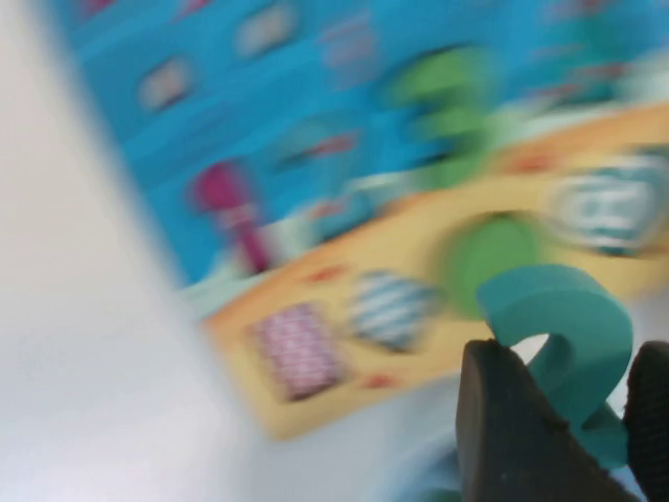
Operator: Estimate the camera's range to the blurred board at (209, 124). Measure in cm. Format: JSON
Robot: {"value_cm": 21.5}
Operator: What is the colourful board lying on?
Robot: The colourful board is lying on a pale, plain surface.
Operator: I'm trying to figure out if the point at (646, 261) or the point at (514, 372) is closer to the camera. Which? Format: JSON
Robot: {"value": "point at (514, 372)"}
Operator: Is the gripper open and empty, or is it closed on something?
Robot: The gripper is closed on something.
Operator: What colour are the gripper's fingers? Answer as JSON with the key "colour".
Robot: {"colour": "black"}
